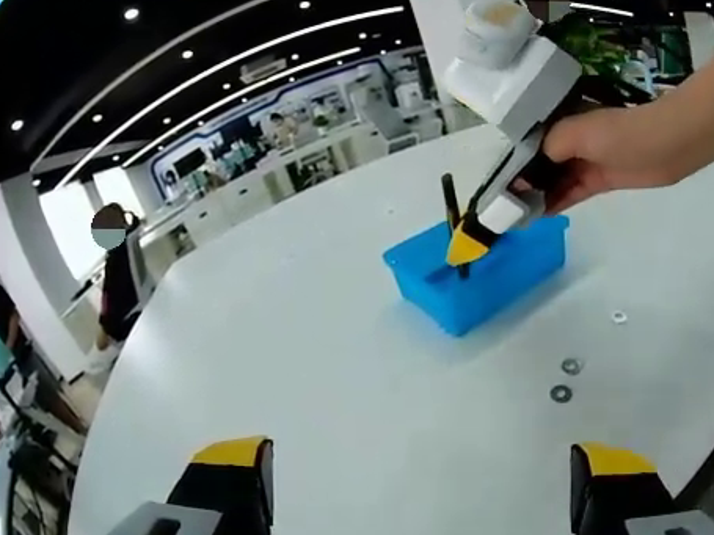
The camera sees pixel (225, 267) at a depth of 74.4 cm.
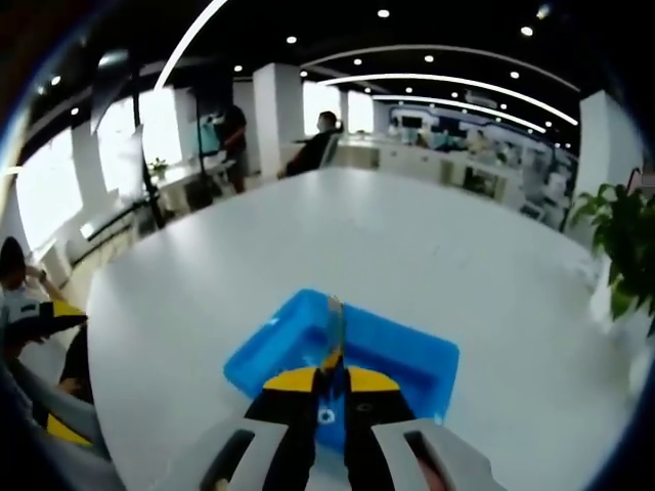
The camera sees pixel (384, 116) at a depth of 486.9 cm.
